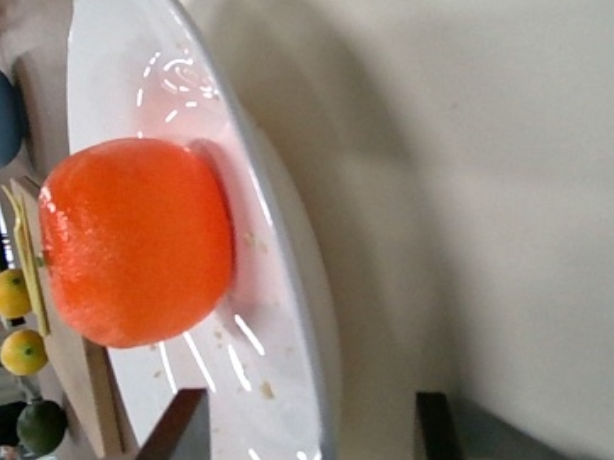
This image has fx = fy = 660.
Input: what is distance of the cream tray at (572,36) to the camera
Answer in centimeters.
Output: 10.0 centimeters.
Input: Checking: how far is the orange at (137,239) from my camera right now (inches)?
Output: 7.5 inches.
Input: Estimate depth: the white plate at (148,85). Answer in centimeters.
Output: 23.2 centimeters.
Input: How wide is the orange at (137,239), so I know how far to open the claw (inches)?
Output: 2.3 inches.
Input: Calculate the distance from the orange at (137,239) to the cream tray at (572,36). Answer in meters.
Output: 0.139 meters.
